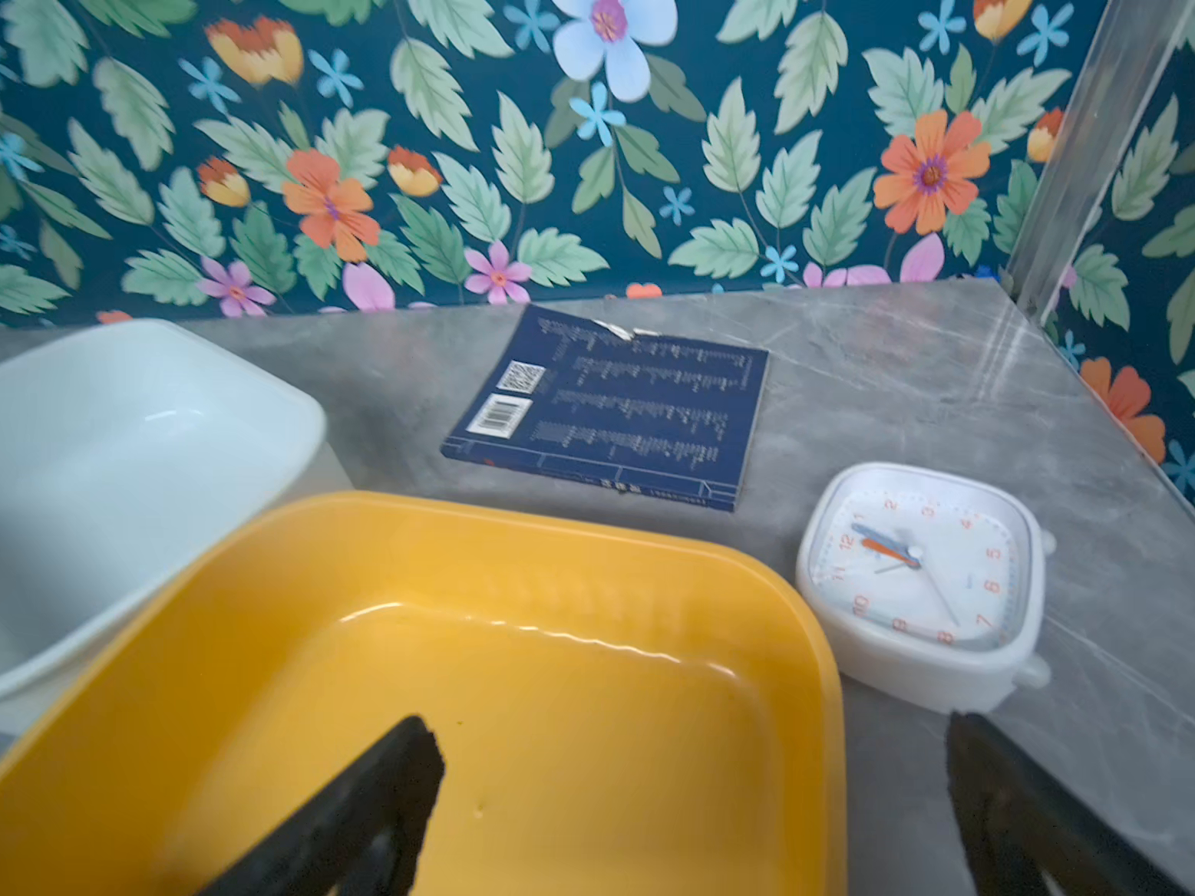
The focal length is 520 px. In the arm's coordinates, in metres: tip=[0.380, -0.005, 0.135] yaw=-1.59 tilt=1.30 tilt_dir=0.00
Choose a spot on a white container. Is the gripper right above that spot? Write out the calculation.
White container: at (99, 455)
Spot straight below the gripper: (710, 892)
Gap right in the image ≈ -0.387 m
Gap up in the image ≈ 0.206 m
Image right, in the arm's axes = (cos(yaw), sin(yaw)) = (cos(-1.59), sin(-1.59)) = (-0.019, -1.000)
Image up, in the arm's axes = (-sin(yaw), cos(yaw)) = (1.000, -0.019)
Move = gap right · image right + gap up · image up = -0.387 · (-0.019, -1.000) + 0.206 · (1.000, -0.019) = (0.213, 0.383) m
Goal = tip + move = (0.380, -0.005) + (0.213, 0.383) = (0.593, 0.378) m
Distance to move = √(0.213² + 0.383²) = 0.438 m
Lined up (within 0.02 m)? 0.438 ≥ 0.02, so no
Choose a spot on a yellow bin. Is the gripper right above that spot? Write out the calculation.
Yellow bin: at (611, 666)
Spot straight below the gripper: (710, 892)
Gap right in the image ≈ -0.040 m
Gap up in the image ≈ 0.072 m
Image right, in the arm's axes = (cos(yaw), sin(yaw)) = (cos(-1.59), sin(-1.59)) = (-0.019, -1.000)
Image up, in the arm's axes = (-sin(yaw), cos(yaw)) = (1.000, -0.019)
Move = gap right · image right + gap up · image up = -0.040 · (-0.019, -1.000) + 0.072 · (1.000, -0.019) = (0.073, 0.039) m
Goal = tip + move = (0.380, -0.005) + (0.073, 0.039) = (0.453, 0.034) m
Distance to move = √(0.073² + 0.039²) = 0.083 m
Lined up (within 0.02 m)? 0.083 ≥ 0.02, so no
